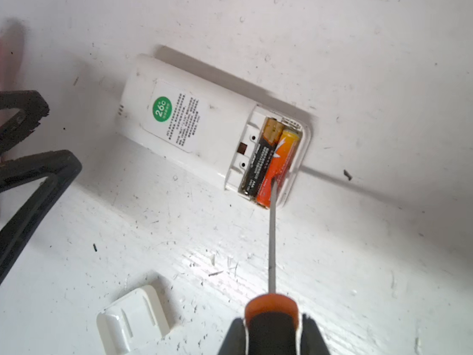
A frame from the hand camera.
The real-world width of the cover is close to 4 centimetres.
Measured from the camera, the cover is 21 centimetres away.
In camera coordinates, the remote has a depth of 19 centimetres.
